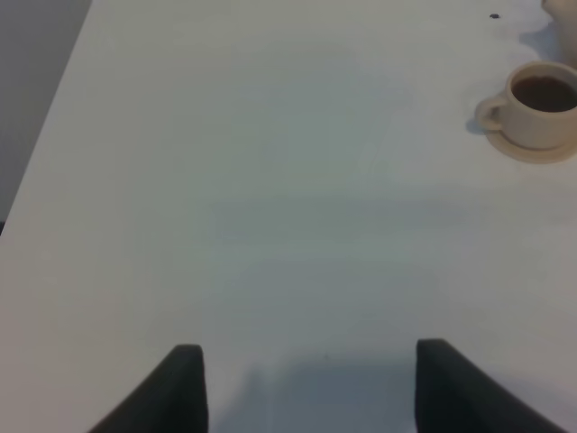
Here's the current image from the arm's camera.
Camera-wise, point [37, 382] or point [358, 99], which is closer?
Point [37, 382] is closer to the camera.
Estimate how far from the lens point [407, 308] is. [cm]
Maybe 32.4 cm.
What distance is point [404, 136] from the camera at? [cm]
Estimated at 40.1 cm.
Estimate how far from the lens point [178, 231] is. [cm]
It's 36.9 cm away.
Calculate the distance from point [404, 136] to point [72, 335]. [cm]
roughly 26.0 cm
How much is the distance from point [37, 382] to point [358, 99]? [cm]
They're about 29.3 cm apart.
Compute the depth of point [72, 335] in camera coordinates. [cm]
Close to 33.2 cm.
